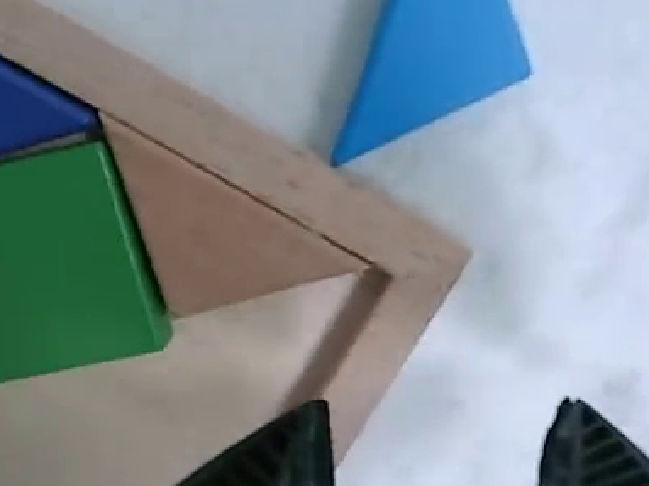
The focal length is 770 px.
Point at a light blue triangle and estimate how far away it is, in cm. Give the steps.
Position in the image: (436, 31)
Edge pixels: (378, 28), (522, 79)
Size in pixels = sqrt((522 - 378)**2 + (79 - 28)**2) = 153 px
Actual size ~ 2.4 cm
Distance = focal length * actual size / size in pixels = 770 * 2.4 / 153 = 12.1 cm
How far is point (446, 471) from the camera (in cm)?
15.3
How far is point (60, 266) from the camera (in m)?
0.13
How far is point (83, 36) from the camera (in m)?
0.12
